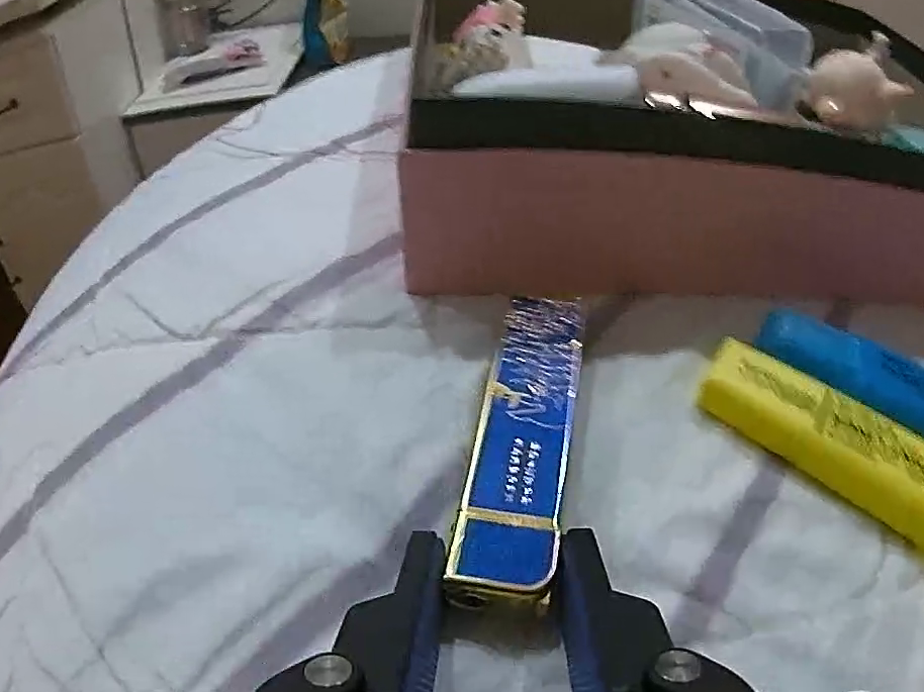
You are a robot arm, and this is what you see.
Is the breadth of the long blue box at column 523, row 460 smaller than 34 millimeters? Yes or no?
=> yes
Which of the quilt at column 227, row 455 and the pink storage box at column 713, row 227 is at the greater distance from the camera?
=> pink storage box
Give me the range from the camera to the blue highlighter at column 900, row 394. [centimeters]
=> 14.2
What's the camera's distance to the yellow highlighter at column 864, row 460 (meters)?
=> 0.128
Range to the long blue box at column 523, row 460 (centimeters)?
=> 12.8
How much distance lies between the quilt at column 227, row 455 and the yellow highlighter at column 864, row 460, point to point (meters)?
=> 0.148
